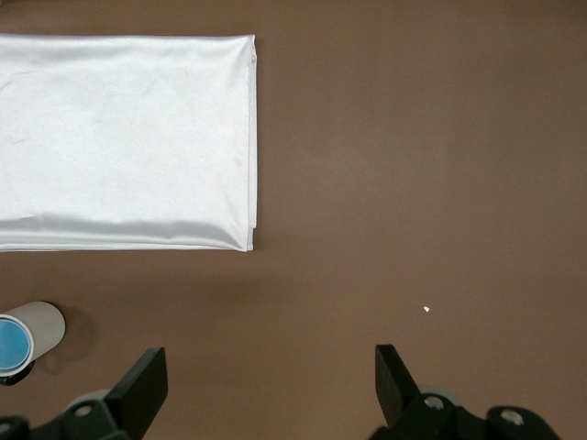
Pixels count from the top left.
Prompt: What's the range from the camera to the point at x=42, y=345? Write numbers in words.
Response: Fifty-five centimetres.

Prompt: depth from camera for the point at x=268, y=243
Write numbers in words.
Response: Sixty centimetres.

Prompt: How far is the point at x=309, y=61 to the point at x=42, y=345? Write numbers in words.
Response: Sixty-two centimetres.

